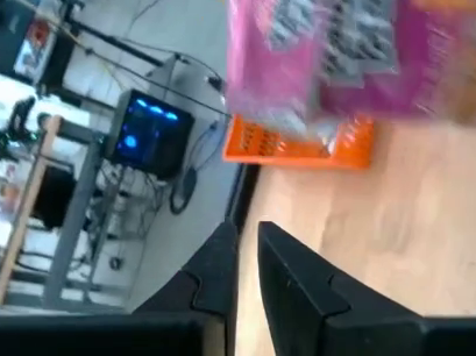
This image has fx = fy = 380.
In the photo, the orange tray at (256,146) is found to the right of the gripper.
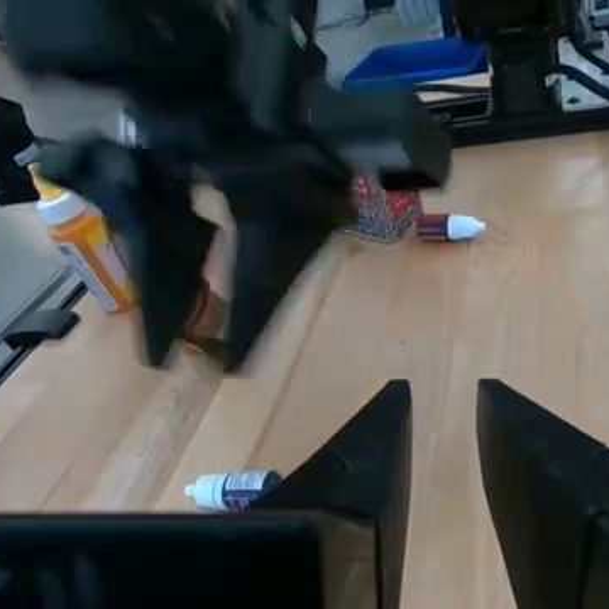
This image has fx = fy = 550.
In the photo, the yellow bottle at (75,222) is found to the left of the gripper.
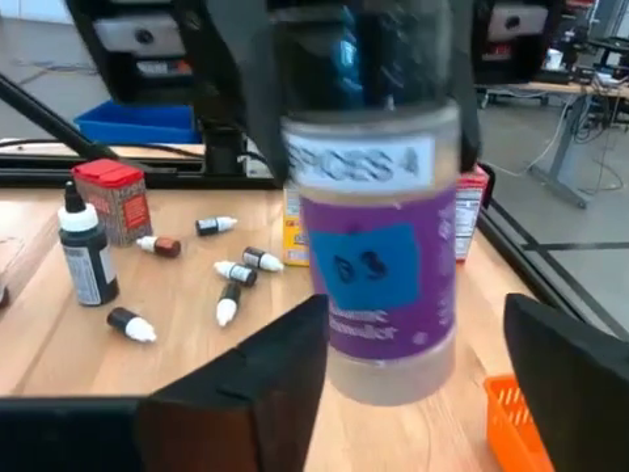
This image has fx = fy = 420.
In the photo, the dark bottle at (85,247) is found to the left of the gripper.
